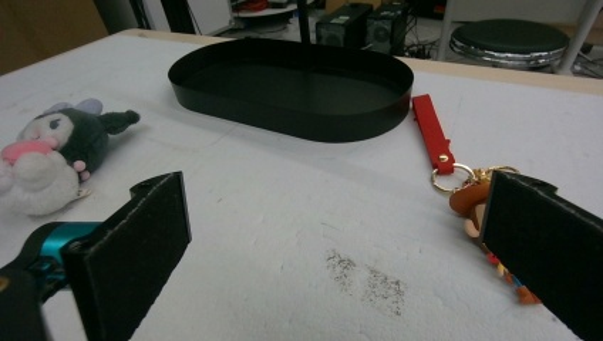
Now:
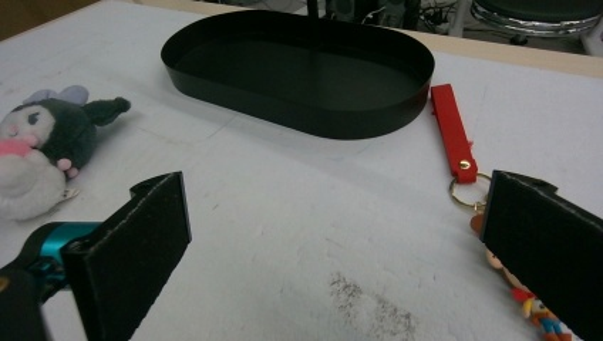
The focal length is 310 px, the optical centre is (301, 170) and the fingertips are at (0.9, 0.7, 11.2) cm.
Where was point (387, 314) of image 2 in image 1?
[379, 282]
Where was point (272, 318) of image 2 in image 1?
[274, 290]
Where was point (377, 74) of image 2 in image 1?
[363, 89]
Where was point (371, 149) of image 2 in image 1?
[361, 150]
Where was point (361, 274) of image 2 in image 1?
[355, 251]
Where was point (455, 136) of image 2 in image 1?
[434, 136]
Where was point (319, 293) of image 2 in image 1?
[316, 267]
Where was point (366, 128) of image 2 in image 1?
[355, 132]
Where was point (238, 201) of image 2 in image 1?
[240, 195]
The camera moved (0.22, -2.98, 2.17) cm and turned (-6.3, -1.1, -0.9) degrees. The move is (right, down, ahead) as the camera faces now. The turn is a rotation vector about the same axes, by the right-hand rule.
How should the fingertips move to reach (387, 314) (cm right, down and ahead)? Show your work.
Same point in image 1: (379, 282)
Lens distortion: small
Corrected for the turn = (379, 282) rotated by (6.3, 1.1, 0.9) degrees = (381, 246)
Disparity in y = 246 − 314 = -68 px
Pixels from centre = 246 − 170 = 76 px
Depth = (focal length × move down − pixels from centre × move ahead) ÷ disparity = (310 × (-2.98) − 76 × 2.17) ÷ (-68) = (-923.8 − 164.92) ÷ (-68) = -1088.72 ÷ (-68) = 16.0 cm
Right of the camera = (x − centre x) × depth ÷ focal length = (387 − 301) × 16.0 ÷ 310 = 4.4 cm
Down from the camera = (y − centre y) × depth ÷ focal length = (314 − 170) × 16.0 ÷ 310 = 7.4 cm
Offset = (right, down, depth) − fingertips = (4.4, 7.4, 16.0) − (0.9, 0.7, 11.2) = (3.5, 6.7, 4.8) cm
Between the fingers? no
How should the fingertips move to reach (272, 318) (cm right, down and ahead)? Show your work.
Same point in image 1: (274, 290)
Lens distortion: small
Corrected for the turn = (274, 290) rotated by (6.3, 1.1, 0.9) degrees = (279, 252)
Disparity in y = 252 − 318 = -66 px
Pixels from centre = 252 − 170 = 82 px
Depth = (focal length × move down − pixels from centre × move ahead) ÷ disparity = (310 × (-2.98) − 82 × 2.17) ÷ (-66) = (-923.8 − 177.94) ÷ (-66) = -1101.74 ÷ (-66) = 16.7 cm
Right of the camera = (x − centre x) × depth ÷ focal length = (272 − 301) × 16.7 ÷ 310 = -1.6 cm
Down from the camera = (y − centre y) × depth ÷ focal length = (318 − 170) × 16.7 ÷ 310 = 8.0 cm
Offset = (right, down, depth) − fingertips = (-1.6, 8.0, 16.7) − (0.9, 0.7, 11.2) = (-2.5, 7.3, 5.5) cm
Between the fingers? no
